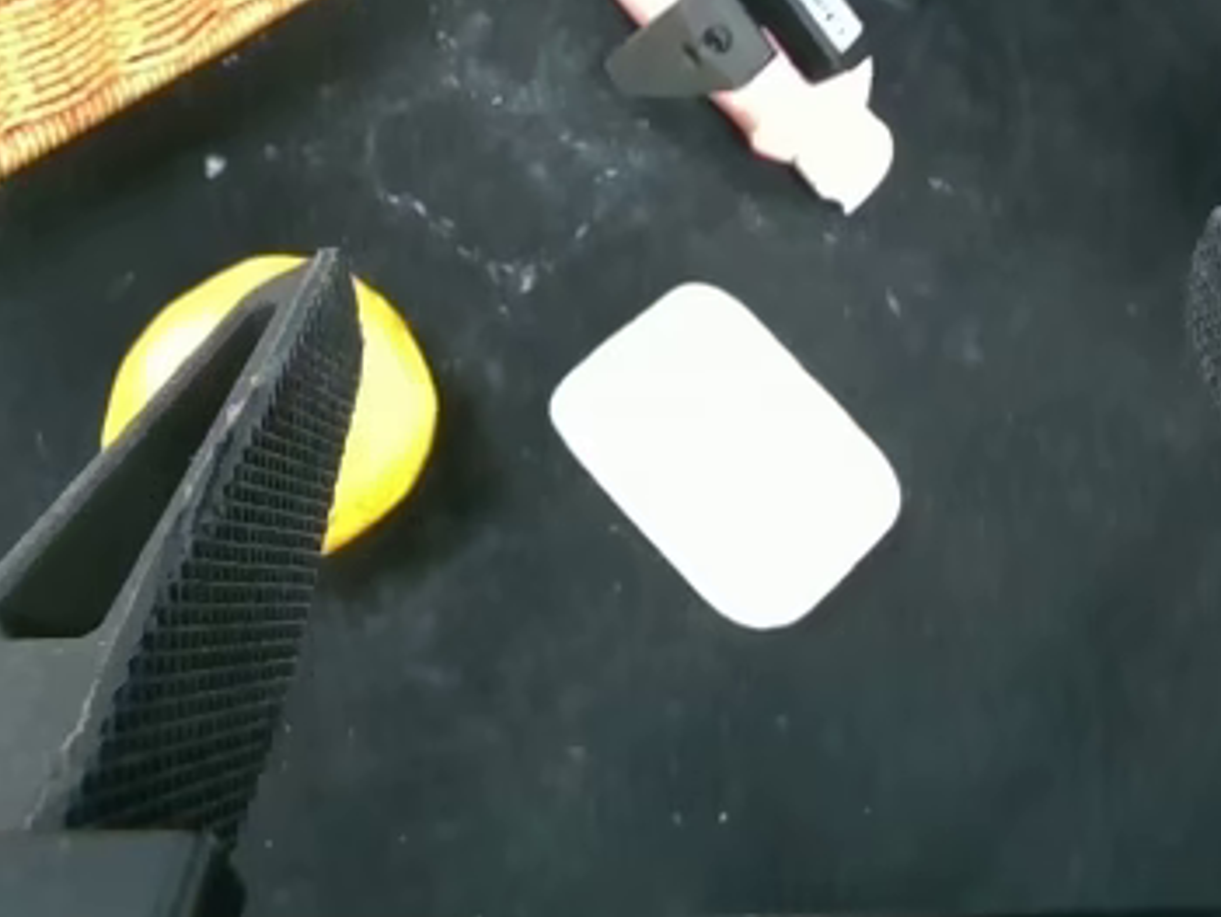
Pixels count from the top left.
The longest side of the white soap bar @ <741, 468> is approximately 8.8 cm.
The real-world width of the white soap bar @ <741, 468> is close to 6.2 cm.
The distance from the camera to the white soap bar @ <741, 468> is 29.6 cm.
